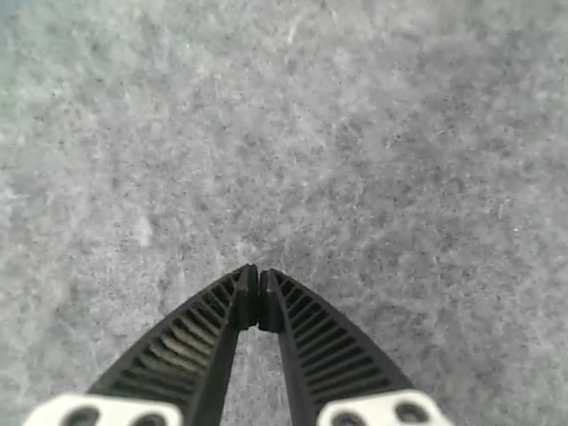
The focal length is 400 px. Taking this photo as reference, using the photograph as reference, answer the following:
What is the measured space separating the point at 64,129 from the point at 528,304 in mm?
173

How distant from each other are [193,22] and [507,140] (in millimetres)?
122

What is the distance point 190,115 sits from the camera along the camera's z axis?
0.14 meters

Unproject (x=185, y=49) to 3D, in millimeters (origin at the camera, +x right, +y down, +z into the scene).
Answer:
(-40, -61, 148)

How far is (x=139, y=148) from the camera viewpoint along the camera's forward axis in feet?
0.47

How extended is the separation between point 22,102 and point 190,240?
0.263 ft

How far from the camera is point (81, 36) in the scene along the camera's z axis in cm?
14.9

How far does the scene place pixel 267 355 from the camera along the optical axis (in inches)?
5.26

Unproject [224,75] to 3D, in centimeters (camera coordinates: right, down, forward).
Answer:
(-2.5, -5.0, 14.6)

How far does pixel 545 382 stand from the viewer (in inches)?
5.22

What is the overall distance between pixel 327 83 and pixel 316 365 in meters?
0.10

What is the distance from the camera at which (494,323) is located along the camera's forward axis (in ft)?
0.44

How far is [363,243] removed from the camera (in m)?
0.14

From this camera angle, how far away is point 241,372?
13.3cm

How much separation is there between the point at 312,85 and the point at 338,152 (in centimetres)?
2.7

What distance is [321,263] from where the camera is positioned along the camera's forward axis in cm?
13.8

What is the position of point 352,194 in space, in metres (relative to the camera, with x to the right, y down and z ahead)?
(0.021, -0.007, 0.141)

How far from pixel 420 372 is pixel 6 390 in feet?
0.45
